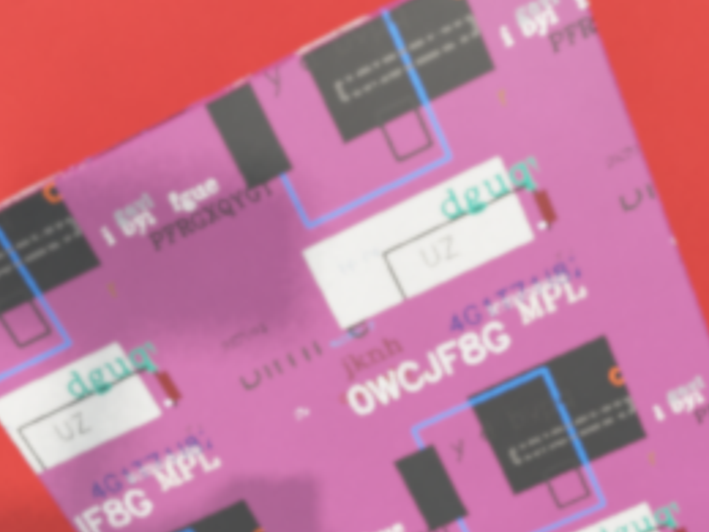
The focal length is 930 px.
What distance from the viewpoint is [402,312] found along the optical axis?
0.674 feet

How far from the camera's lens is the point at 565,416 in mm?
213

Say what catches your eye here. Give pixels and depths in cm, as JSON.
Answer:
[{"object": "box", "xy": [364, 331], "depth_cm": 20.6}]

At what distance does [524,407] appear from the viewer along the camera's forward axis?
0.212 metres

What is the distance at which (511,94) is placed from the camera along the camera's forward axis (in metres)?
0.195

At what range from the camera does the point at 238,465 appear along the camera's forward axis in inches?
8.41
